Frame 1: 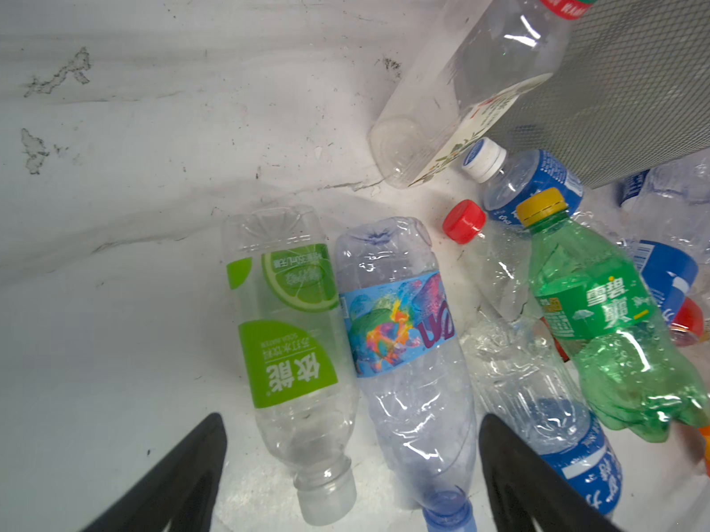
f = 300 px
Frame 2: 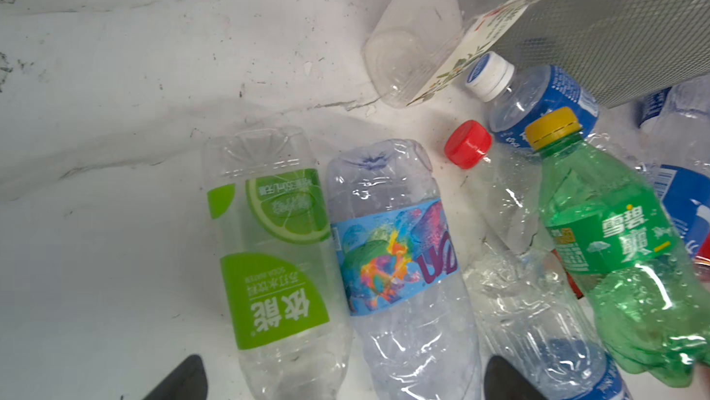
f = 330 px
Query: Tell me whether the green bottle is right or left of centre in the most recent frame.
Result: right
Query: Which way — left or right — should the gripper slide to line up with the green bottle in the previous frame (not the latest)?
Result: right
